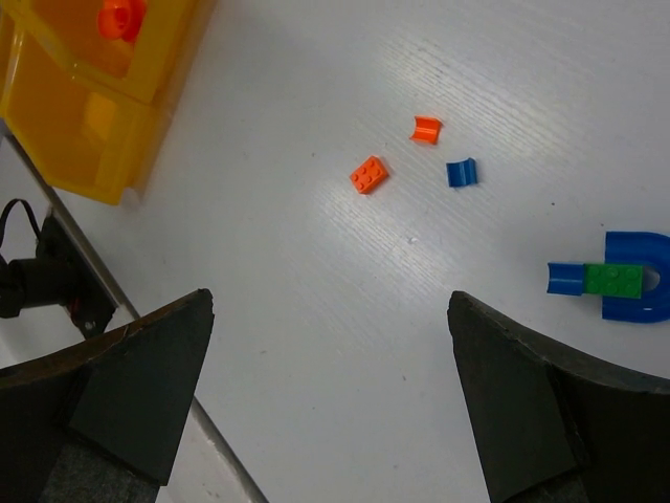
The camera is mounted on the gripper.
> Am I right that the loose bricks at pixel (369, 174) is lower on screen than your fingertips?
no
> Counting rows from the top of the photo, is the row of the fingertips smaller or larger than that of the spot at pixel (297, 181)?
larger
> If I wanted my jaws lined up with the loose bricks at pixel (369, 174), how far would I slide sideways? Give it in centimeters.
right 2.2
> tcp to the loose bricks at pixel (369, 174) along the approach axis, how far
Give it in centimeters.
14.8
